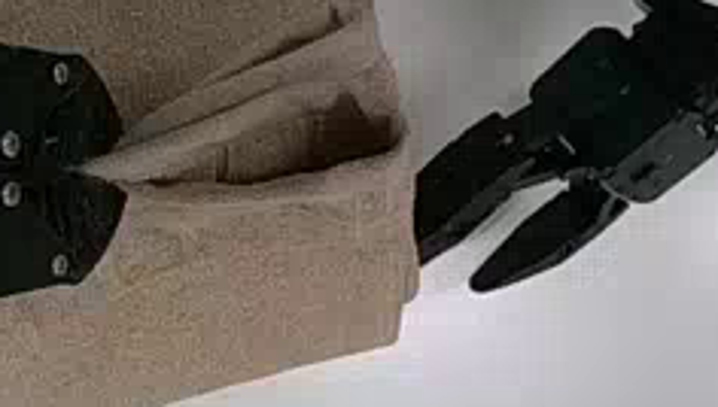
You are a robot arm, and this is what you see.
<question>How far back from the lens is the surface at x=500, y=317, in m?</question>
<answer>roughly 0.444 m</answer>
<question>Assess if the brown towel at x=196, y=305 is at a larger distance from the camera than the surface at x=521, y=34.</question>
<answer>no</answer>
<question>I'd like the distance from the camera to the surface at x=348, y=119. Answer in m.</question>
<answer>roughly 0.300 m</answer>
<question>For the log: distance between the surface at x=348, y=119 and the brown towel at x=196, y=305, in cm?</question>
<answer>roughly 11.1 cm</answer>
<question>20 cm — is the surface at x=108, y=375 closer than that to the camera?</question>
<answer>no</answer>
